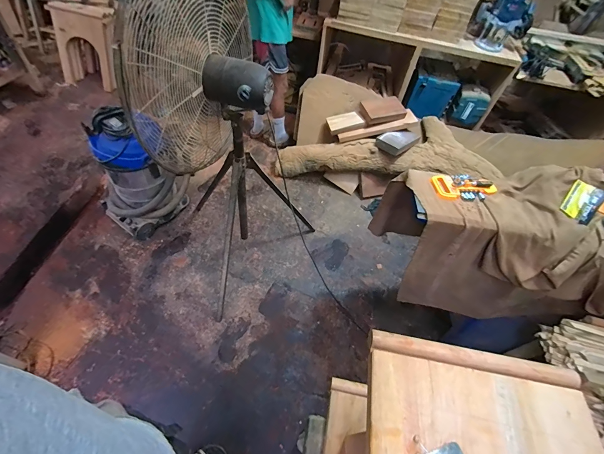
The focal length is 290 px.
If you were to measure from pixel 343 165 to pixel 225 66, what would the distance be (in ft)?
4.379

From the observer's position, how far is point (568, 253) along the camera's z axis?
103.4 cm

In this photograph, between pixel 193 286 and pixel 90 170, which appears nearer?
pixel 193 286

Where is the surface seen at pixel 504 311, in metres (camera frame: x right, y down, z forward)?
(0.914, 0.378, 1.320)

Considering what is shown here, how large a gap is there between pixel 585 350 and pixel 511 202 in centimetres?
57.6

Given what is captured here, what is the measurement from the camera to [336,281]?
5.833ft

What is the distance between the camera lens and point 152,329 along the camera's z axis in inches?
58.81

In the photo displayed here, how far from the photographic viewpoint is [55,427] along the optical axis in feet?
0.503

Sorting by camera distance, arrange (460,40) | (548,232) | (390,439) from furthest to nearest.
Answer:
(460,40) → (548,232) → (390,439)

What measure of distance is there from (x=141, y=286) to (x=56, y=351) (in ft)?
1.463

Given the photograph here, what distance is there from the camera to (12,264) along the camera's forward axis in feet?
5.531

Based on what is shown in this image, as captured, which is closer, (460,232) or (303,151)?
(460,232)

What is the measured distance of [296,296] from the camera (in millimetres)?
1672

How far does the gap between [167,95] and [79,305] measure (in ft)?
4.095

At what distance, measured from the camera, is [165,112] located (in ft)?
3.198

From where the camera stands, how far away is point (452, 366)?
1.719 feet

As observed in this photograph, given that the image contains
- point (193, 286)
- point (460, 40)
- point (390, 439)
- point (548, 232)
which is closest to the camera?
point (390, 439)

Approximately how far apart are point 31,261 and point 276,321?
153.4cm

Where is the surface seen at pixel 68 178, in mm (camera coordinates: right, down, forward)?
(-1707, -352, 2139)

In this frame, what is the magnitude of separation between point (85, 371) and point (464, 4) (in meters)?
2.990

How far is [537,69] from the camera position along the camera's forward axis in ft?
6.664

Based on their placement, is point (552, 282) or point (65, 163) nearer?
point (552, 282)

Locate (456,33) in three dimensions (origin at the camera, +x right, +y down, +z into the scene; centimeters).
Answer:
(105.9, -132.7, 200.7)
